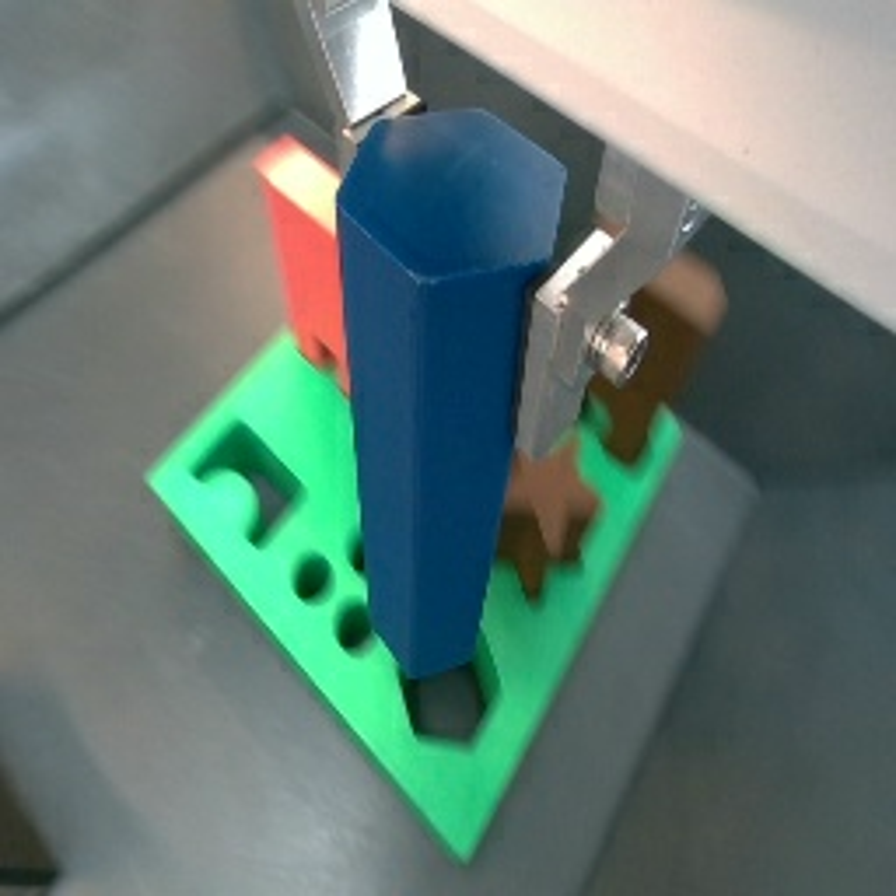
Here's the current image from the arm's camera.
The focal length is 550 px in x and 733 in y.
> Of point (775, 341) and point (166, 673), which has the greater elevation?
point (775, 341)
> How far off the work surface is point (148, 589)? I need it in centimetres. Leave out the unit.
0.0
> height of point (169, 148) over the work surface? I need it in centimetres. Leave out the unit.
1.9
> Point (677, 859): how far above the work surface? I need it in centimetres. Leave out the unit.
3.4
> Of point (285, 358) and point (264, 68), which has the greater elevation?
point (285, 358)
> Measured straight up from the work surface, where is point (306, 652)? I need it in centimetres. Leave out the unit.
5.0
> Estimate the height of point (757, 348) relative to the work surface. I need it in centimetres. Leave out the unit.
6.4
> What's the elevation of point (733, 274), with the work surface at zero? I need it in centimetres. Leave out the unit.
8.7
